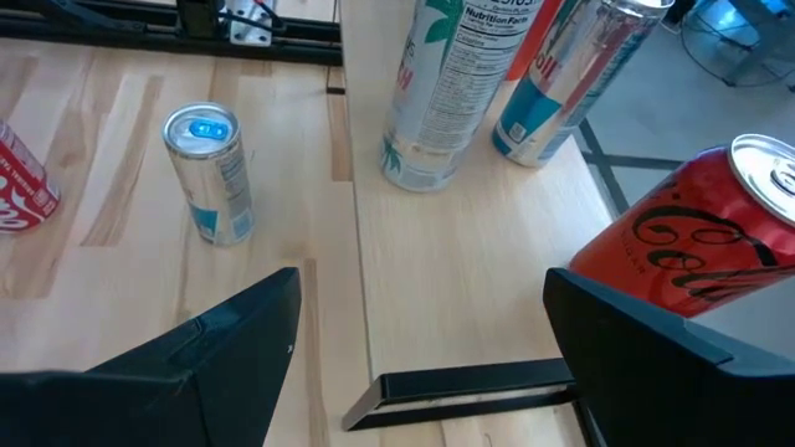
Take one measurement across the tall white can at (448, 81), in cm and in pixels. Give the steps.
True size ≈ 5.4 cm
Opposite edges: (401, 58), (490, 103)
Apparent size = √((490 − 401)² + (103 − 58)²) = 100 px
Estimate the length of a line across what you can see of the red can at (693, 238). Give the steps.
True size ≈ 6.7 cm
Opposite edges: (668, 176), (721, 304)
Apparent size = √((721 − 668)² + (304 − 176)²) = 139 px
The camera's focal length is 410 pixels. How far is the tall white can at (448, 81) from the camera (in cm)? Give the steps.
Distance = focal length × true size / apparent size = 410 × 5.4 / 100 = 22.1 cm
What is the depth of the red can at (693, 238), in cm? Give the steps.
Distance = focal length × true size / apparent size = 410 × 6.7 / 139 = 19.8 cm
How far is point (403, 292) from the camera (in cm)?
24.1
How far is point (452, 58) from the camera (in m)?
0.195
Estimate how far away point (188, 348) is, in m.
0.064
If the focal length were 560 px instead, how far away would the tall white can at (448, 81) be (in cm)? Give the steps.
Distance = focal length × true size / apparent size = 560 × 5.4 / 100 = 30.2 cm
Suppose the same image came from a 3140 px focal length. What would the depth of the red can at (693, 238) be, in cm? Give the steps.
Distance = focal length × true size / apparent size = 3140 × 6.7 / 139 = 151.4 cm
